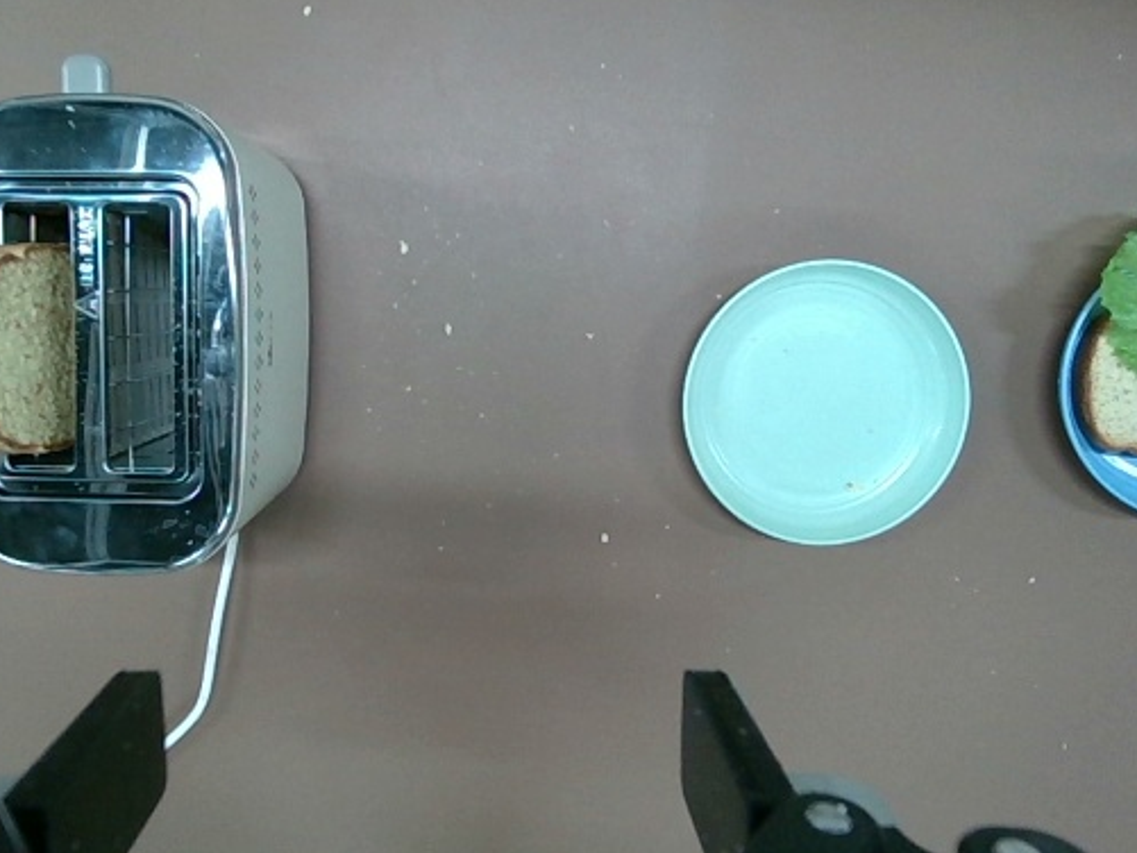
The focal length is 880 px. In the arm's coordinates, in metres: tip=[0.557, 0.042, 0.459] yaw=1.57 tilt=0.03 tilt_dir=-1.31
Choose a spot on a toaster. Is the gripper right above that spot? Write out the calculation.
Toaster: at (180, 221)
Going straight down, the gripper lands at: (488, 380)
Error right in the image ≈ -0.147 m
Error up in the image ≈ 0.105 m
Image right, in the arm's axes = (cos(yaw), sin(yaw)) = (cos(1.57), sin(1.57)) = (0.001, 1.000)
Image up, in the arm's axes = (-sin(yaw), cos(yaw)) = (-1.000, 0.001)
Move = error right × image right + error up × image up = -0.147 × (0.001, 1.000) + 0.105 × (-1.000, 0.001) = (-0.105, -0.147) m
Goal = tip + move = (0.557, 0.042) + (-0.105, -0.147) = (0.452, -0.105) m
Length of the move = √((-0.105)² + (-0.147)²) = 0.181 m
Lined up (within 0.02 m)? 0.181 ≥ 0.02, so no
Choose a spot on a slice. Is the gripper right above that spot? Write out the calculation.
Slice: at (7, 311)
Going straight down, the gripper lands at: (488, 380)
Error right in the image ≈ -0.224 m
Error up in the image ≈ 0.062 m
Image right, in the arm's axes = (cos(yaw), sin(yaw)) = (cos(1.57), sin(1.57)) = (0.001, 1.000)
Image up, in the arm's axes = (-sin(yaw), cos(yaw)) = (-1.000, 0.001)
Move = error right × image right + error up × image up = -0.224 × (0.001, 1.000) + 0.062 × (-1.000, 0.001) = (-0.062, -0.224) m
Goal = tip + move = (0.557, 0.042) + (-0.062, -0.224) = (0.495, -0.182) m
Length of the move = √((-0.062)² + (-0.224)²) = 0.232 m
Lined up (within 0.02 m)? 0.232 ≥ 0.02, so no
